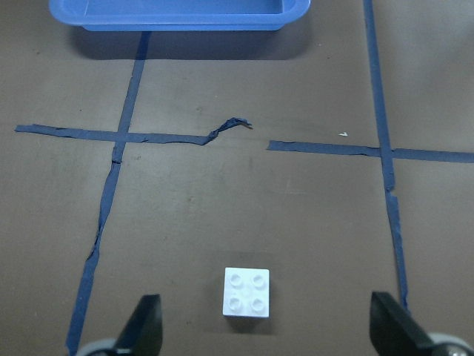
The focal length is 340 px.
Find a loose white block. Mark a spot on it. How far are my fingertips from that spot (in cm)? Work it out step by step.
Where the fingertips would meet: at (264, 304), depth ≈ 16.0 cm
Loose white block: at (246, 291), depth ≈ 23.8 cm
Forward = object depth - fingertip depth = 23.8 - 16.0 = 7.8 cm
Right of the fingertips ≈ -0.7 cm
Down from the fingertips ≈ 2.1 cm
Distance = √(forward² + right² + down²) = √(7.8² + (-0.7)² + 2.1²) = 8.1 cm
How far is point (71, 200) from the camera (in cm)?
29.1
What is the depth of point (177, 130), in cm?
31.6
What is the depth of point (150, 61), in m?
0.35
